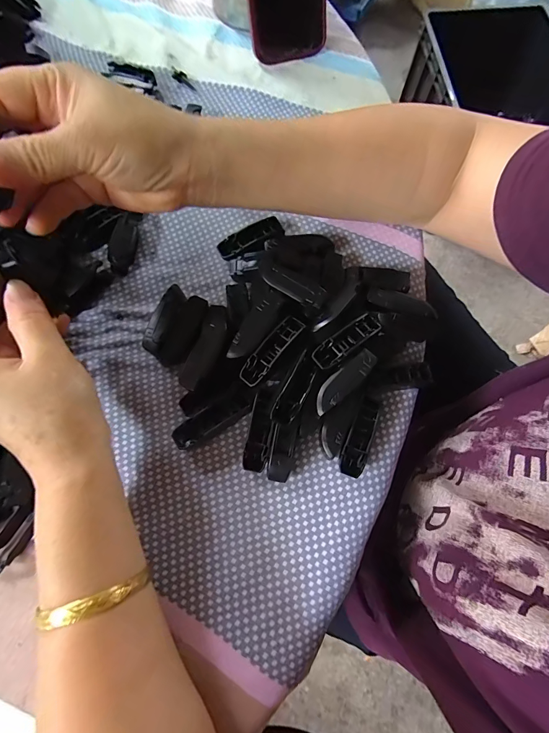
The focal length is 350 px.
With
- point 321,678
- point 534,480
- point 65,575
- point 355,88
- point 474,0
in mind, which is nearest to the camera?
point 65,575

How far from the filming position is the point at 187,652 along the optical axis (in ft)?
0.679

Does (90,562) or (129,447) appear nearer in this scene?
(90,562)

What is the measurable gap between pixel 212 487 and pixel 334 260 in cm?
19.3

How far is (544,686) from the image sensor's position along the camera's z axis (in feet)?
0.477

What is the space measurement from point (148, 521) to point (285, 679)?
0.413 ft

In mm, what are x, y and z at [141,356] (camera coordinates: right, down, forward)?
(-101, -8, 264)

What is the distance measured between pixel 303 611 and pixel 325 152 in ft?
0.951

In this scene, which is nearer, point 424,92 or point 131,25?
point 131,25

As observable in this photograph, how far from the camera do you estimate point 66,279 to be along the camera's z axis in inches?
10.74

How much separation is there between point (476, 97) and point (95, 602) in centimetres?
158.8

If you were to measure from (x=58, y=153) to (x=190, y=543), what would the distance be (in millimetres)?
231

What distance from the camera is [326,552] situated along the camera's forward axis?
22.7 cm

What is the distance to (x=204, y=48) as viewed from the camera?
35.9 centimetres

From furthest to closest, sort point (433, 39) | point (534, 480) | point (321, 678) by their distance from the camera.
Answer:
point (433, 39), point (321, 678), point (534, 480)

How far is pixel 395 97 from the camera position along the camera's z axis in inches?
59.53

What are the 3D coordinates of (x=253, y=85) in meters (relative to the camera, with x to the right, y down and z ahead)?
(-0.021, -0.277, 0.344)

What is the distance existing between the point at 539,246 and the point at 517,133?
0.092 meters

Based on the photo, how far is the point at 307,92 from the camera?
1.134 ft

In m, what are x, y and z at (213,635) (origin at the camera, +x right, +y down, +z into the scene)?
(-0.037, 0.163, 0.212)

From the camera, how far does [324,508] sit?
0.771 ft

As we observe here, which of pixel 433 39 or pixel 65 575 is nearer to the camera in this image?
pixel 65 575

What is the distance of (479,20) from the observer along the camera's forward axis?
115.0cm
